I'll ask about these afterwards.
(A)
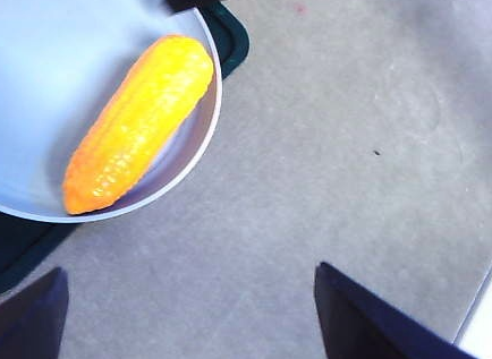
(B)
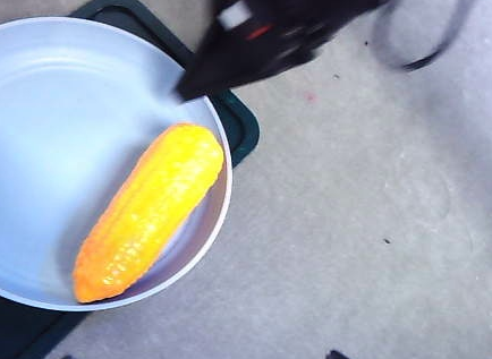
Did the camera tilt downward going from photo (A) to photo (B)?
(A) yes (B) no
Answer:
(B)
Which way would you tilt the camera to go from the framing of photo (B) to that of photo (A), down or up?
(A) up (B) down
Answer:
(B)
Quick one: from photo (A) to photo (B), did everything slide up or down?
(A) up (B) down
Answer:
(B)
